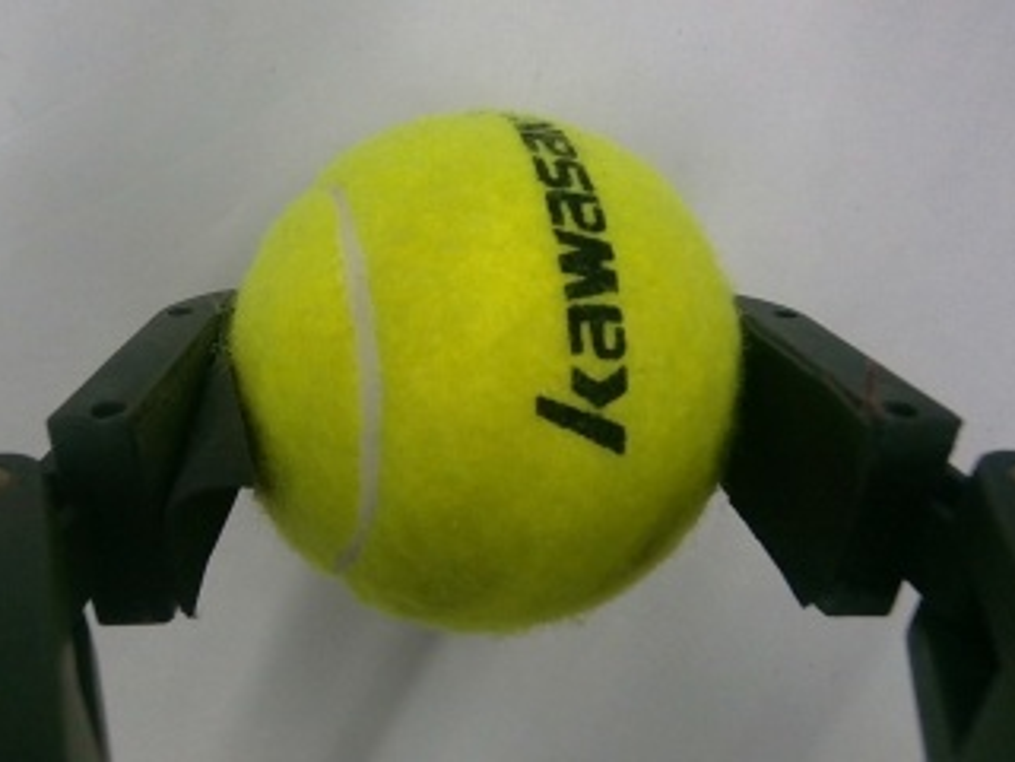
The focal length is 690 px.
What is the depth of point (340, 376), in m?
0.06
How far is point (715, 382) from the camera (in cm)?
6.8
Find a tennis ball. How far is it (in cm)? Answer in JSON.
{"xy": [483, 325], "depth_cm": 5.7}
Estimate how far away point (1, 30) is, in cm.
11.9
